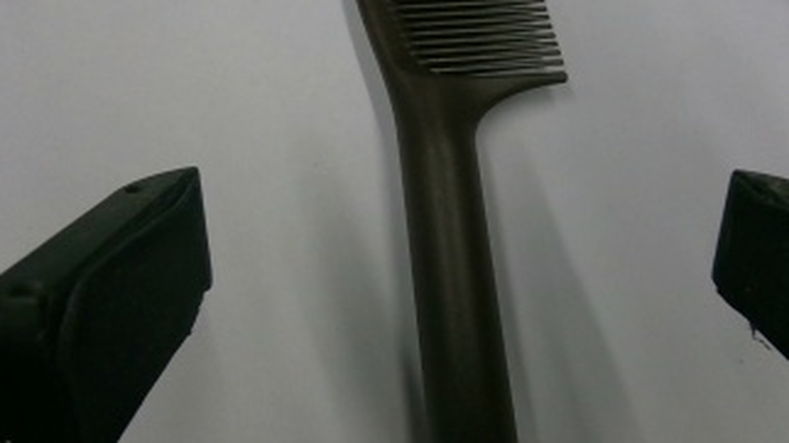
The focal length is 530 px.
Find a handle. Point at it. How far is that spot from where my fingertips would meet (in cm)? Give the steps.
Where the fingertips would meet: pixel (457, 184), depth ≈ 11.2 cm
Handle: pixel (454, 282), depth ≈ 11.8 cm
Forward = object depth - fingertip depth = 11.8 - 11.2 = 0.6 cm
Right of the fingertips ≈ 0.0 cm
Down from the fingertips ≈ 2.2 cm
Total distance = √(forward² + right² + down²) = √(0.6² + 0.0² + 2.2²) = 2.3 cm
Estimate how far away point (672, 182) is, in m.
0.14
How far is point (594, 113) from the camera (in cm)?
14.3
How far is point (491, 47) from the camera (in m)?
0.14
